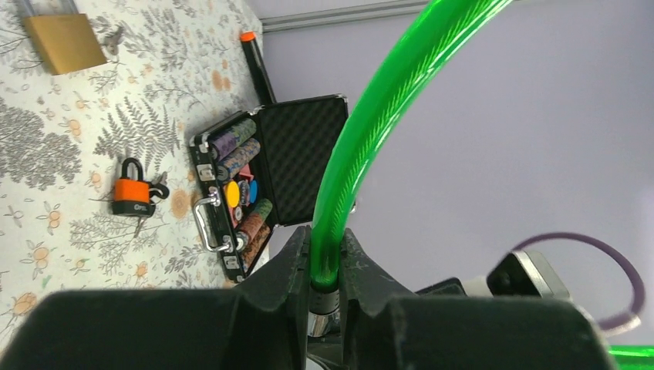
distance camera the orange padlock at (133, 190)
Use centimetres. 39.2 centimetres.
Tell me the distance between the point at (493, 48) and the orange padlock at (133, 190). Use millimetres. 849 millimetres.
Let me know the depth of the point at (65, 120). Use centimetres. 33.3 centimetres.
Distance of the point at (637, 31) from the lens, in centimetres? 76.4 centimetres.
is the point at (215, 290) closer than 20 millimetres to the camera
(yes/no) No.
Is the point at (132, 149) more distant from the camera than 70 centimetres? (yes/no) No.
